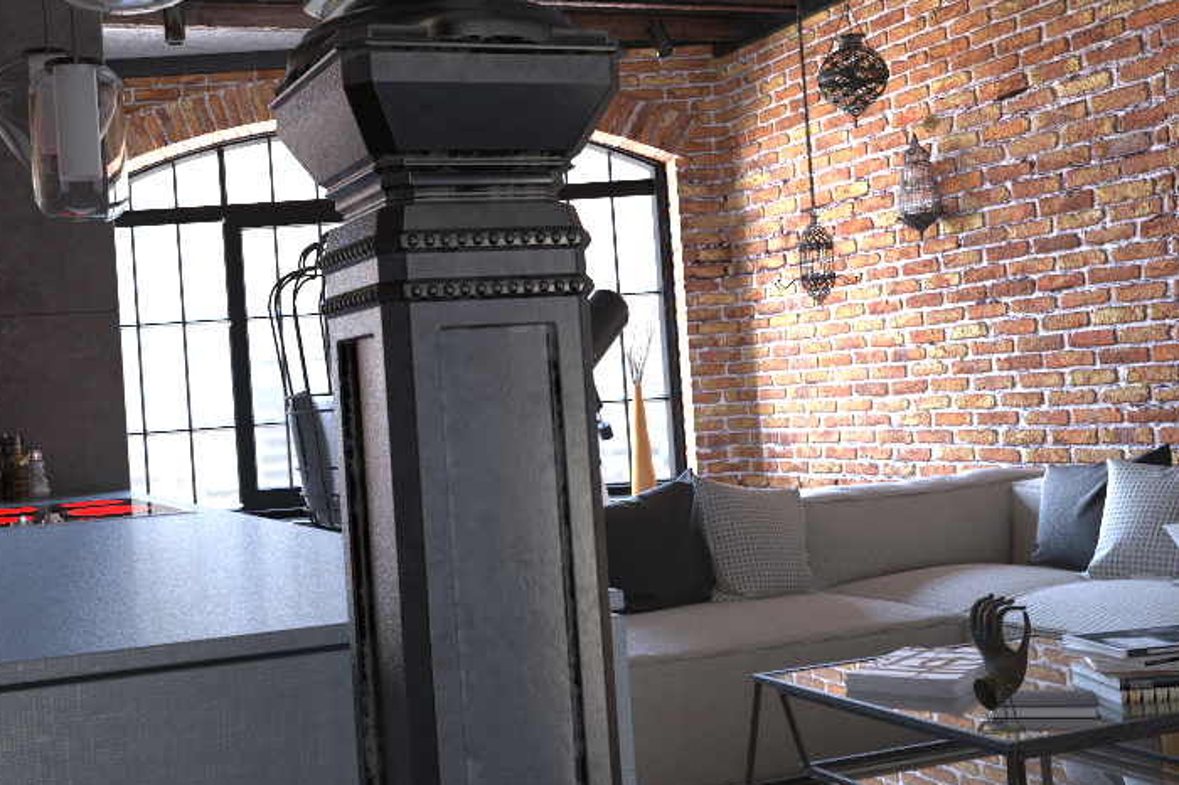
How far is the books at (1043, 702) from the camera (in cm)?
266.0
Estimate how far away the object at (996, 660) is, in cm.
256.1
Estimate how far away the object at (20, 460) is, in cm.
394.3
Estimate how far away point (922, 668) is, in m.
2.979
